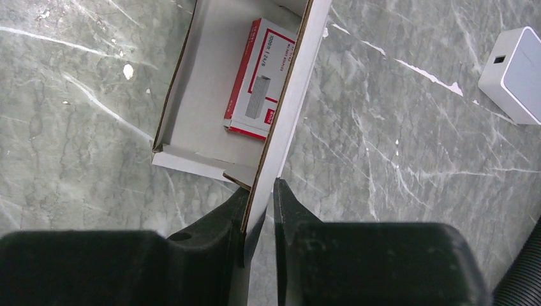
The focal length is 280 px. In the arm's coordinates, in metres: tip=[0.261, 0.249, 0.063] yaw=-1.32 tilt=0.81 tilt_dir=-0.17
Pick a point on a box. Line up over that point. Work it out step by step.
Box: at (267, 55)
Going straight down, the gripper lands at: (238, 167)
Error right in the image ≈ 0.019 m
Error up in the image ≈ 0.077 m
Image right, in the arm's axes = (cos(yaw), sin(yaw)) = (cos(-1.32), sin(-1.32)) = (0.248, -0.969)
Image up, in the arm's axes = (-sin(yaw), cos(yaw)) = (0.969, 0.248)
Move = error right × image right + error up × image up = 0.019 × (0.248, -0.969) + 0.077 × (0.969, 0.248) = (0.079, 0.001) m
New position = tip + move = (0.261, 0.249) + (0.079, 0.001) = (0.340, 0.250) m
Length of the move = √(0.079² + 0.001²) = 0.079 m
Lined up already (within 0.02 m)? 0.079 ≥ 0.02, so no
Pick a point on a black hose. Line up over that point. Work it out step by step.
Black hose: at (517, 291)
Going straight down, the gripper lands at: (238, 167)
Error right in the image ≈ 0.352 m
Error up in the image ≈ -0.184 m
Image right, in the arm's axes = (cos(yaw), sin(yaw)) = (cos(-1.32), sin(-1.32)) = (0.248, -0.969)
Image up, in the arm's axes = (-sin(yaw), cos(yaw)) = (0.969, 0.248)
Move = error right × image right + error up × image up = 0.352 × (0.248, -0.969) + (-0.184) × (0.969, 0.248) = (-0.091, -0.387) m
New position = tip + move = (0.261, 0.249) + (-0.091, -0.387) = (0.170, -0.138) m
Length of the move = √((-0.091)² + (-0.387)²) = 0.398 m
Lined up already (within 0.02 m)? 0.398 ≥ 0.02, so no
